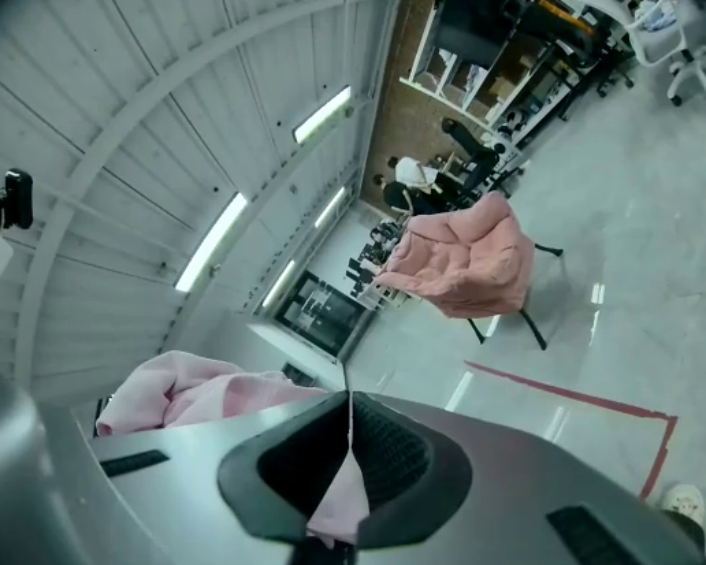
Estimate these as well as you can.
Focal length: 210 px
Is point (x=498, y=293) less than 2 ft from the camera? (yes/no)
No.
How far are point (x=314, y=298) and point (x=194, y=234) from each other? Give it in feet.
10.6 ft.
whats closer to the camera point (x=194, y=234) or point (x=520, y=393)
Point (x=520, y=393).
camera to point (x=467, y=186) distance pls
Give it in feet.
7.8 ft.
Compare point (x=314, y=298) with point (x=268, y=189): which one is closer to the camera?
Point (x=268, y=189).
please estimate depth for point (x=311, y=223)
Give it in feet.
16.1 ft.
